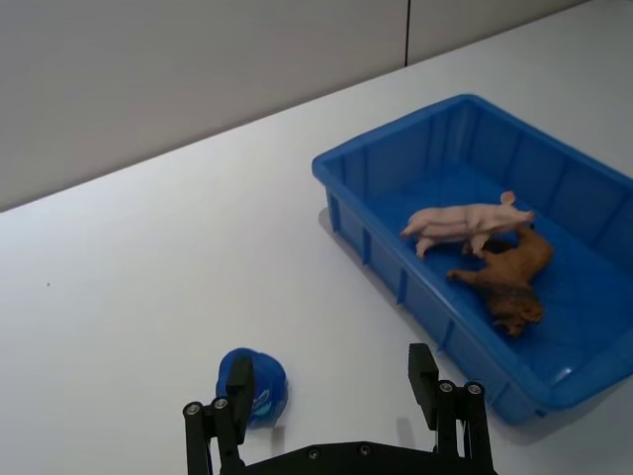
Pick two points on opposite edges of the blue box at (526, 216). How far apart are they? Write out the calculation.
Physical span ≈ 17.8 cm
Endpoints: (415, 317), (591, 159)
Apparent span = √((591 − 415)² + (317 − 159)²) = 237 px
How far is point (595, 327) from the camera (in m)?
0.277
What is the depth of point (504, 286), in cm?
27.3
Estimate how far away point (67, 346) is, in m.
0.307
